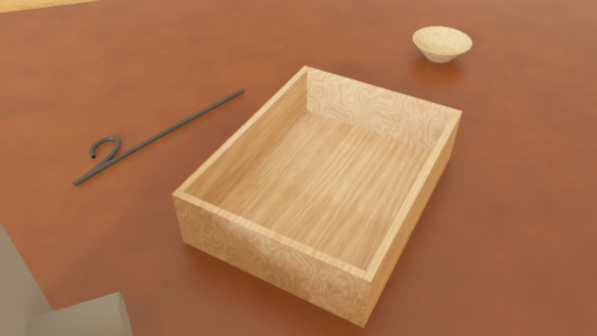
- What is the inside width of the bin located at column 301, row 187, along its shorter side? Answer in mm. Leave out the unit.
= 172
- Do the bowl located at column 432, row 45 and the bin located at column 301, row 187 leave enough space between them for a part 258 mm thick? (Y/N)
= N
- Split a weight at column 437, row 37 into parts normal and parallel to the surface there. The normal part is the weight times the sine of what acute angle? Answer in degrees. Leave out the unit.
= 42
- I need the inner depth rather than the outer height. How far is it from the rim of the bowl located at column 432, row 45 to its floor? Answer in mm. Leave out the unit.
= 19
